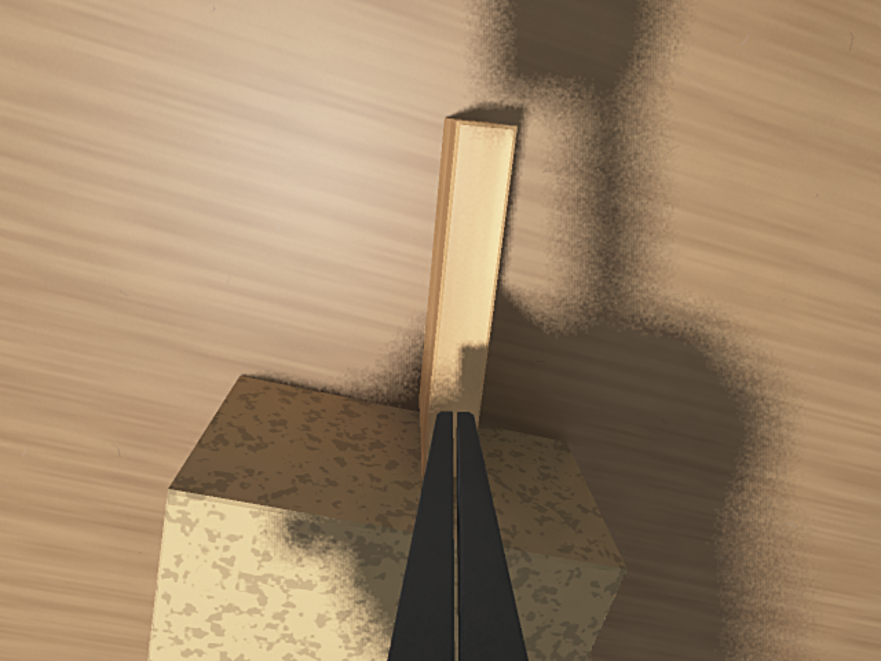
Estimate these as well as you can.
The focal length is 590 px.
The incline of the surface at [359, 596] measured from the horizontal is 0°.
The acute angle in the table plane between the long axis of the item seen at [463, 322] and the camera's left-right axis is 85°.
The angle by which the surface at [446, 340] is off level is 1°.
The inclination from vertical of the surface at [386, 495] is 0°.
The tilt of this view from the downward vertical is 21°.
